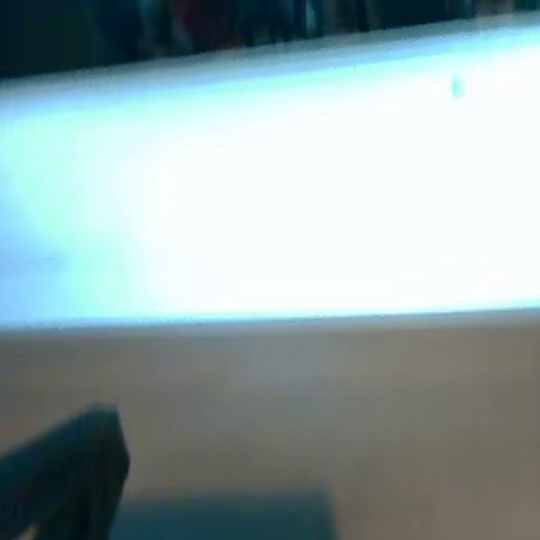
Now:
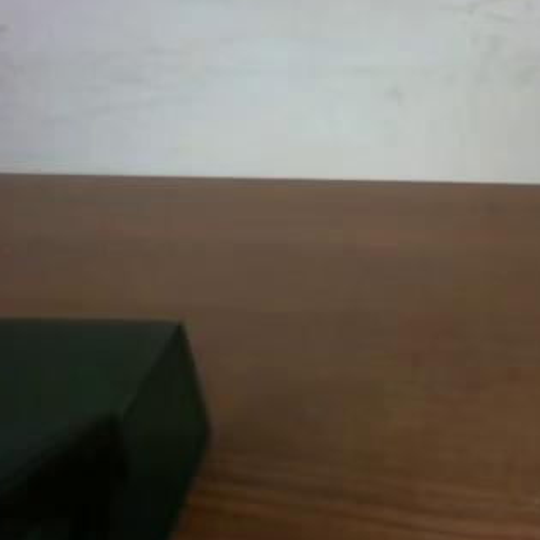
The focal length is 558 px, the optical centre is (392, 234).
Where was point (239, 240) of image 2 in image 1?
[318, 384]
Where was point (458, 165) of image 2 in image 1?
[466, 298]
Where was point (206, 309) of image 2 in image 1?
[310, 449]
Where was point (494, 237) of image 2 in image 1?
[497, 366]
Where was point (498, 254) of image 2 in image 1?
[500, 383]
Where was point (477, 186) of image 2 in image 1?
[481, 312]
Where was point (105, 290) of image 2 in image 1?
[238, 438]
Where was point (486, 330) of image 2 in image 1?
[496, 451]
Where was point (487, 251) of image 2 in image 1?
[493, 380]
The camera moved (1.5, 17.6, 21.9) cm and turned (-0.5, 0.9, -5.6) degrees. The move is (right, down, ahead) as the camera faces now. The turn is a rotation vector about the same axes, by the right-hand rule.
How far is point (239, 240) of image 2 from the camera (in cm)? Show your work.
Match in image 1: (318, 384)
Lens distortion: small
Corrected for the turn = (318, 384) rotated by (0.5, -0.9, 5.6) degrees = (295, 371)
Shift in y = 371 - 240 = 131 px
Pixels from centre = 371 - 234 = 137 px
Depth = (focal length × move down - pixels from centre × move ahead) / shift = (558 × 17.6 - 137 × 21.9) / 131 = (9820.8 - 3000.3) / 131 = 6820.5 / 131 = 52.1 cm
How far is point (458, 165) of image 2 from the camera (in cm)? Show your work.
Match in image 1: (466, 298)
Lens distortion: small
Corrected for the turn = (466, 298) rotated by (0.5, -0.9, 5.6) degrees = (451, 299)
Shift in y = 299 - 165 = 134 px
Pixels from centre = 299 - 234 = 65 px
Depth = (focal length × move down - pixels from centre × move ahead) / shift = (558 × 17.6 - 65 × 21.9) / 134 = (9820.8 - 1423.5) / 134 = 8397.3 / 134 = 62.7 cm
